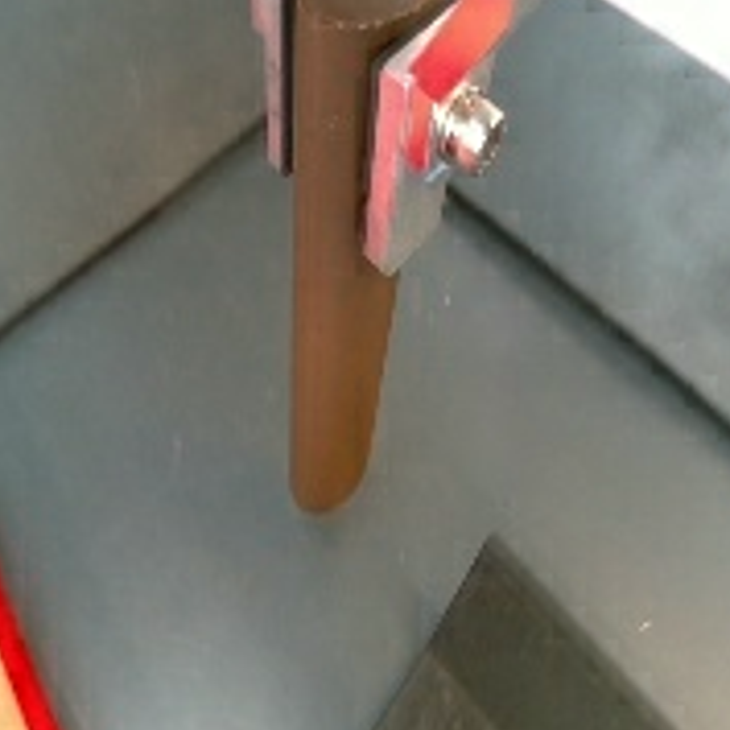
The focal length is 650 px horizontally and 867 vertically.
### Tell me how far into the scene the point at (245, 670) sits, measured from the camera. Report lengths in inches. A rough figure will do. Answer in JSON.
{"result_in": 9}

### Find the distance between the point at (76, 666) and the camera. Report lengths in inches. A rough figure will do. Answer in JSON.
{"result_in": 9}

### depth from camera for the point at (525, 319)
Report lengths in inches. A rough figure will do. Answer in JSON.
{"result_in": 13}

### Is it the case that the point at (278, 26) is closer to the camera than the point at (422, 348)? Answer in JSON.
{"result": true}

